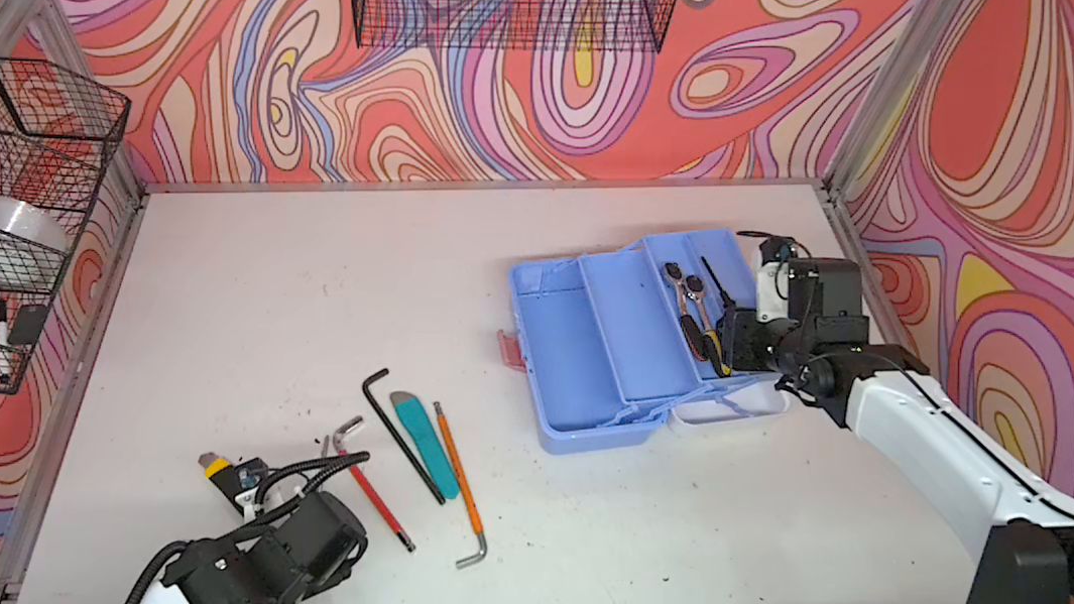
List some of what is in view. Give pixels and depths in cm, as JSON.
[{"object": "orange handled screwdriver", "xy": [446, 429], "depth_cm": 95.2}, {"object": "teal utility knife", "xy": [421, 427], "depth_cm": 95.5}, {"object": "black hex key", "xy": [367, 391], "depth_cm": 98.8}, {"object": "silver tape roll", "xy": [14, 213], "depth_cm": 75.5}]
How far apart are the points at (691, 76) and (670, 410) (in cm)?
53.1
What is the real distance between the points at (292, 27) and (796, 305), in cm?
75.8
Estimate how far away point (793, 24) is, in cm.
106.6
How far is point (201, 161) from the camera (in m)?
1.236
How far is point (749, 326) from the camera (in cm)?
80.7
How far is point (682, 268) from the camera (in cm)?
98.3
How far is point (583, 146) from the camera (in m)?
1.234
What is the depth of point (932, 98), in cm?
105.4
